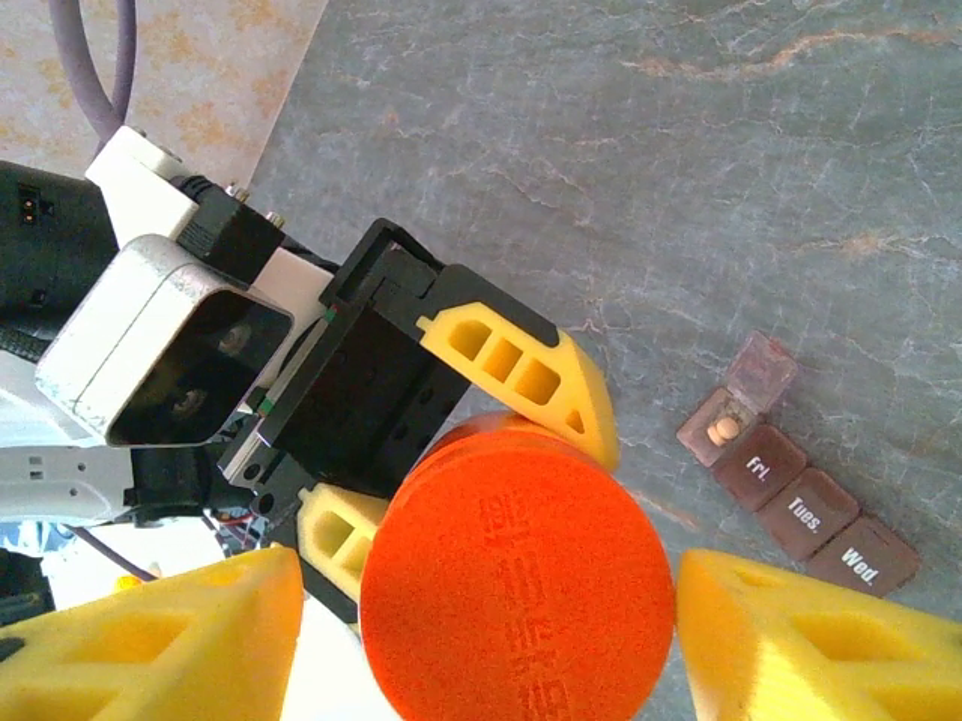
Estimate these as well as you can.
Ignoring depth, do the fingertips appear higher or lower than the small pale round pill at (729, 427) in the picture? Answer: Lower.
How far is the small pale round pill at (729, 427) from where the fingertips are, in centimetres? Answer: 24.5 cm.
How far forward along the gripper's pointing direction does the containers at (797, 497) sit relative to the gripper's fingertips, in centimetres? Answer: 14.7 cm.
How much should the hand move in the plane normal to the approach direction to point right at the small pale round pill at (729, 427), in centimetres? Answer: 12.5 cm right, then 9.4 cm down.
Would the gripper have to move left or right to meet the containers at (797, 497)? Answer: Right.
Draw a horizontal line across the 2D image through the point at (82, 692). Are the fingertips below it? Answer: No.
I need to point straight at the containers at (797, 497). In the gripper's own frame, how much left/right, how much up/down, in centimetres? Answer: 14.4 cm right, then 10.6 cm down.
